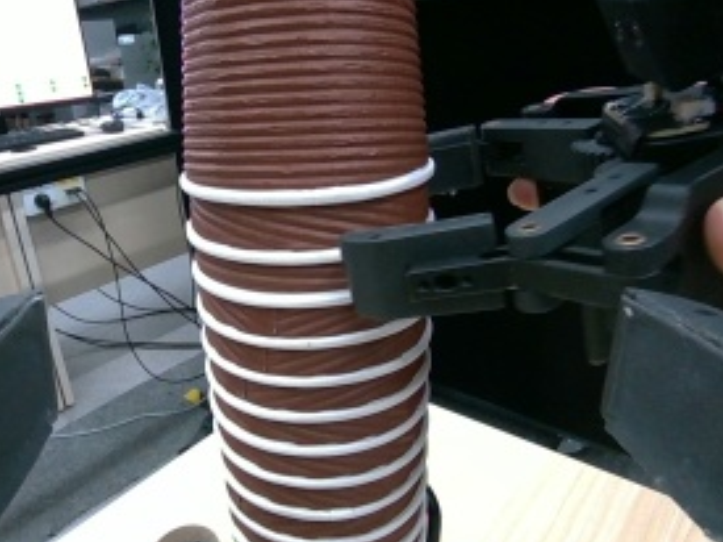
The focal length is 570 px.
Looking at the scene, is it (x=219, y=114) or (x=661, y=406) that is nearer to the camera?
(x=661, y=406)

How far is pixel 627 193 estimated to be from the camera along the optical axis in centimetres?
15.1

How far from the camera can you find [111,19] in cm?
494.4

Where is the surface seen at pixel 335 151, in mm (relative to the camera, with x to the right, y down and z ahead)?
(-8, -34, 163)

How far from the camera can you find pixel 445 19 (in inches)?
43.30

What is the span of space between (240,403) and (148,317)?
6.458 ft

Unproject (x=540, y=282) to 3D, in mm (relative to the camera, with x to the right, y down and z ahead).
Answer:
(40, 3, 138)

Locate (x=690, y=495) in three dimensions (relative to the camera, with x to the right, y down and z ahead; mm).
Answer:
(41, 29, 79)

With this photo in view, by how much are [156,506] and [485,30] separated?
95.9cm

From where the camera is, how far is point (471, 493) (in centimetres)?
43.9

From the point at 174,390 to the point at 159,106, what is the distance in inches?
35.23

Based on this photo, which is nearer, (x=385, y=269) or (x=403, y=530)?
(x=385, y=269)

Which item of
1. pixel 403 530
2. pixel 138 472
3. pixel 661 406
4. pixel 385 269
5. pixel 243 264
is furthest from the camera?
pixel 138 472

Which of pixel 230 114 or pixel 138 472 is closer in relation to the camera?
pixel 230 114

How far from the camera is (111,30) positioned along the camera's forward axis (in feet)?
15.75

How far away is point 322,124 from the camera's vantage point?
16.0cm

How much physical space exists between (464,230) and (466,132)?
94 mm

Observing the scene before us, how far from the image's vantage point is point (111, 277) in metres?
1.60

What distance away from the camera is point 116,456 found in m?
1.42

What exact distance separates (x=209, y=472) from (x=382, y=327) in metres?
0.34

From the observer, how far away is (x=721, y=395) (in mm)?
74

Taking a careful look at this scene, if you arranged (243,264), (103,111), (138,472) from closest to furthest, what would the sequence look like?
(243,264), (138,472), (103,111)

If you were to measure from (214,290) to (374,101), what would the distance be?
7.8 cm
